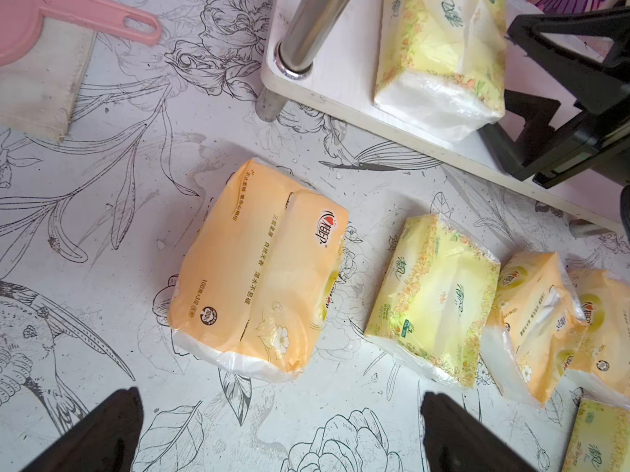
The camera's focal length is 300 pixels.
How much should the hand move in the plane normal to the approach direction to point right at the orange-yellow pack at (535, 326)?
right by 258 millimeters; down by 125 millimeters
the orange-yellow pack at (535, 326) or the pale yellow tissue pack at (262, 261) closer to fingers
the pale yellow tissue pack
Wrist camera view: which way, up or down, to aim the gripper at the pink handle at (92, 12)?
up
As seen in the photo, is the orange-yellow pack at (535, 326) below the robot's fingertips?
no
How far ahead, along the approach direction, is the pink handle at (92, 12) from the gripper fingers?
216 millimeters
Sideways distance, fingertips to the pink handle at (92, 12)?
left by 146 millimeters
